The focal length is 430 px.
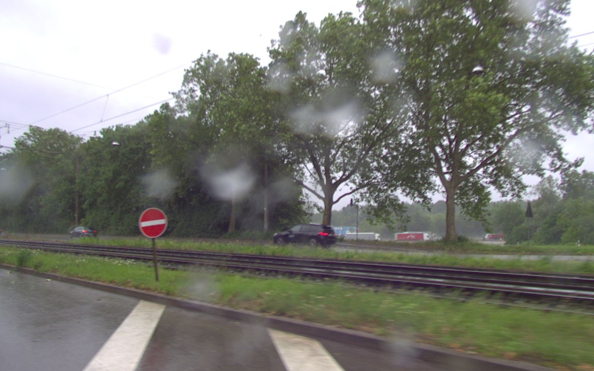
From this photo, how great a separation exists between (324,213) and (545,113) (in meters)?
20.8

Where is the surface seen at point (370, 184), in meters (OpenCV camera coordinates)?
(6.08, -0.04, 35.26)

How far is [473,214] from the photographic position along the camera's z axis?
3379 cm

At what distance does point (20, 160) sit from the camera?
237 ft

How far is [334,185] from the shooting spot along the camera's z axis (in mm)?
36657

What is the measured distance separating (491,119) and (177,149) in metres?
27.5

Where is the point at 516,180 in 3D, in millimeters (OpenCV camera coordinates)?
(16471, -317, 32033)

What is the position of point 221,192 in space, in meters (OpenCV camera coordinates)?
(-7.69, 0.72, 44.00)

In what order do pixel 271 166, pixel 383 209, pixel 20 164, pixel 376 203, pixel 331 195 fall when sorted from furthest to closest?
pixel 20 164
pixel 271 166
pixel 376 203
pixel 331 195
pixel 383 209

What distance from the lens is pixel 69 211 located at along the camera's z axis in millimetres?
67944

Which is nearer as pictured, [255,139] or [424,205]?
[255,139]

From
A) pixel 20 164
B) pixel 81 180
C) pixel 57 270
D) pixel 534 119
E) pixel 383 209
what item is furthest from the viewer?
pixel 20 164

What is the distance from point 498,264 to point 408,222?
26.0 meters

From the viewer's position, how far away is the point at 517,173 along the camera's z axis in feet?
106

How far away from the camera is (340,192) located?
4249 cm

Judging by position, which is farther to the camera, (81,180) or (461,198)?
(81,180)

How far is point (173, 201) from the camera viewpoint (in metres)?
46.8

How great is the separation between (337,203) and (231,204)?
41.5 ft

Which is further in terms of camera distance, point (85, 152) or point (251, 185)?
point (85, 152)

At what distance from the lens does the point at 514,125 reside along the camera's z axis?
27068 mm

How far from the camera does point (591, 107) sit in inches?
958

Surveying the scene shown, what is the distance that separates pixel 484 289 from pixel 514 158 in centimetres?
2466

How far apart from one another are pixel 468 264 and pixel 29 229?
8398 cm
